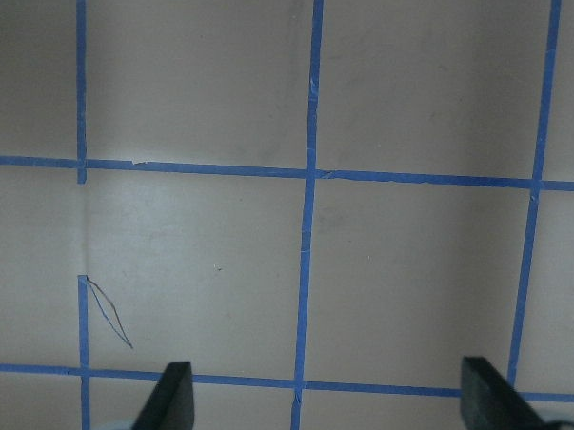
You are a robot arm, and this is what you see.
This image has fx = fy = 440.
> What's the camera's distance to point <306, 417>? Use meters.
approximately 0.51 m
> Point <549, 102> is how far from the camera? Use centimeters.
approximately 45 cm
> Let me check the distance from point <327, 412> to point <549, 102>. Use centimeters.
approximately 41 cm
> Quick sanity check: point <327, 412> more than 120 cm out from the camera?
no
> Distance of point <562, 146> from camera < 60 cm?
yes
